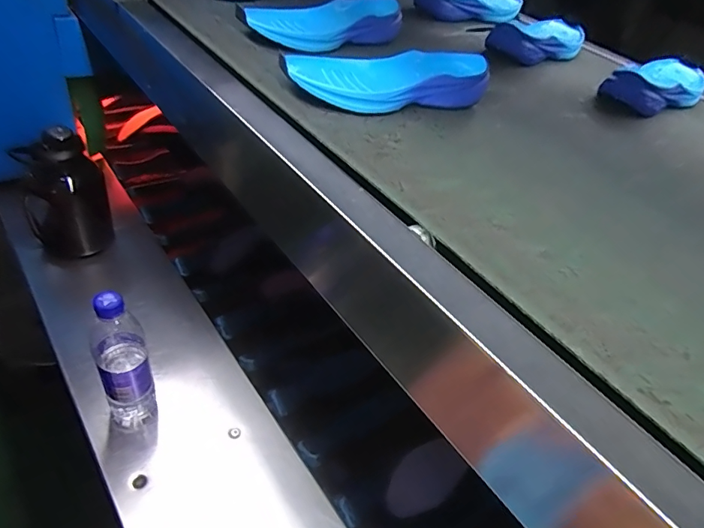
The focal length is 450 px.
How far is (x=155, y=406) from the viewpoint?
62.4 centimetres

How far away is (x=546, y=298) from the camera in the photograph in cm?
34.5

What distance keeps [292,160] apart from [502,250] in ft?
0.628

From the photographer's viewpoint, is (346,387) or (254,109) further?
(346,387)

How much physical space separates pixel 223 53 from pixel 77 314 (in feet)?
1.641

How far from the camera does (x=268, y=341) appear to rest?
2.657 feet

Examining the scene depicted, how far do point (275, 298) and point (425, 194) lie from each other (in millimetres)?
482

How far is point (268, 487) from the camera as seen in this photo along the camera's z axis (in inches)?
23.21

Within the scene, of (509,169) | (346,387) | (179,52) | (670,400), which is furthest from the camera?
(346,387)

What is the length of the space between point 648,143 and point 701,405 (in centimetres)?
43.8

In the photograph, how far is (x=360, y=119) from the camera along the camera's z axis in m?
0.506

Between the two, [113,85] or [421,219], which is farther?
[113,85]

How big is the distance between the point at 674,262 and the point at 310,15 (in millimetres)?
556

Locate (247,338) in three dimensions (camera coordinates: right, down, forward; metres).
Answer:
(-0.196, 0.139, 0.815)

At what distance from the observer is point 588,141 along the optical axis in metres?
0.591

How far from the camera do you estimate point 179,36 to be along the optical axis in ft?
1.887

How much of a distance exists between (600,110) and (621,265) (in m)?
0.370

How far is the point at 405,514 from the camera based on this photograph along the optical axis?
634 millimetres

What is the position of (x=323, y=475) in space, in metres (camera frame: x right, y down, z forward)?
(-0.048, 0.337, 0.697)

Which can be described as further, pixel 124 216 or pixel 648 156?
pixel 124 216

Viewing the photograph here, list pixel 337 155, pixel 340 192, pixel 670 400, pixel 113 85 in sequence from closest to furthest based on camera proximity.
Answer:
pixel 670 400 → pixel 340 192 → pixel 337 155 → pixel 113 85

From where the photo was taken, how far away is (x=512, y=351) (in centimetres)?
28.7

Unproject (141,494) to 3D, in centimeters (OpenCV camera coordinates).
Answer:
(-27.5, 30.0, 55.0)
